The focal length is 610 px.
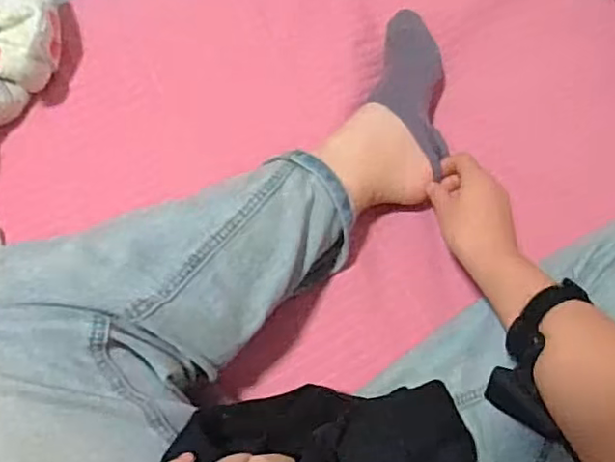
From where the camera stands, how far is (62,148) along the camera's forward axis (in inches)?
26.55

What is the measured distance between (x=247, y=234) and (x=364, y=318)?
0.158 metres

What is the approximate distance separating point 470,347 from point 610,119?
0.342m

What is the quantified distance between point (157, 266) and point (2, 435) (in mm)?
143

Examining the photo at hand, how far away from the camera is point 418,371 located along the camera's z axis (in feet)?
1.733

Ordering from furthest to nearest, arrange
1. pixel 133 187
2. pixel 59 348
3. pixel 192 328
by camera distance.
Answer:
1. pixel 133 187
2. pixel 192 328
3. pixel 59 348

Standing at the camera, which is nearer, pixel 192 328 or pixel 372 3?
pixel 192 328

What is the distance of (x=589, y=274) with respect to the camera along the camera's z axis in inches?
17.93

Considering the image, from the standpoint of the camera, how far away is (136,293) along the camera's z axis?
0.439 meters

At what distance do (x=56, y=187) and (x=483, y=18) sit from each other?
502 millimetres

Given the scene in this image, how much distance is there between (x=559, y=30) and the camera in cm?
68.4

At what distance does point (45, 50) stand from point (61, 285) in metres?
0.319

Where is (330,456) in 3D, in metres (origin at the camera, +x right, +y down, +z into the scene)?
(0.018, 0.162, 0.429)

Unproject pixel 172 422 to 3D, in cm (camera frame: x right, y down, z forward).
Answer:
(-9.1, 13.5, 43.4)

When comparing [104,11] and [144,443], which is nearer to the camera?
[144,443]

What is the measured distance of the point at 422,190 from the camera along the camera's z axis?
22.81 inches

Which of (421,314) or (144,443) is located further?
(421,314)

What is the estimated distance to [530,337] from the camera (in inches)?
16.20

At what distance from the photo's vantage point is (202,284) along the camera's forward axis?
0.472 metres

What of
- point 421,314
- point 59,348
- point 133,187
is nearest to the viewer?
point 59,348

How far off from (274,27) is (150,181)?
21.4 centimetres

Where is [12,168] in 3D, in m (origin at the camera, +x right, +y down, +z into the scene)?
(-0.290, -0.059, 0.664)

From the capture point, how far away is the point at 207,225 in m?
0.491
